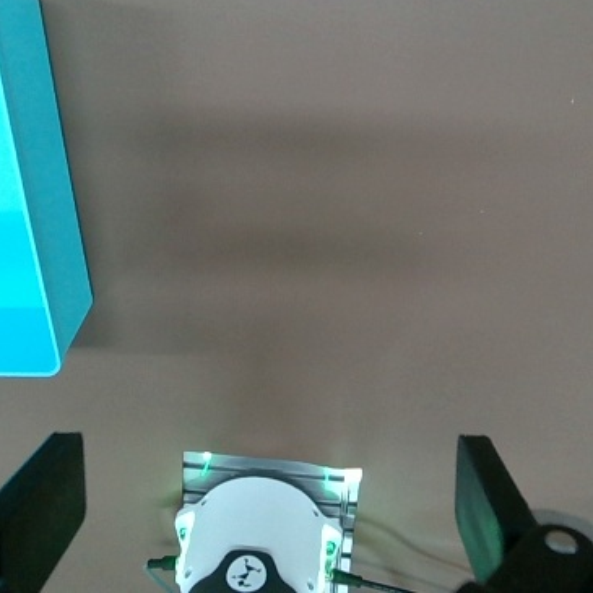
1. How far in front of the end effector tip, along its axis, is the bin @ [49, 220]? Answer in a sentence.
The fingertips would draw level with the bin @ [49, 220] after a forward move of 355 millimetres.
